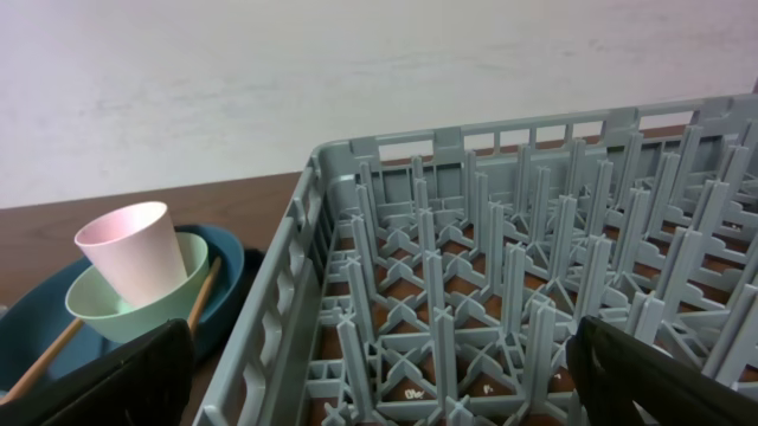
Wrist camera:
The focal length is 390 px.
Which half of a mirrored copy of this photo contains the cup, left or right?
Right
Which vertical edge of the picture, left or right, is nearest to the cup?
Left
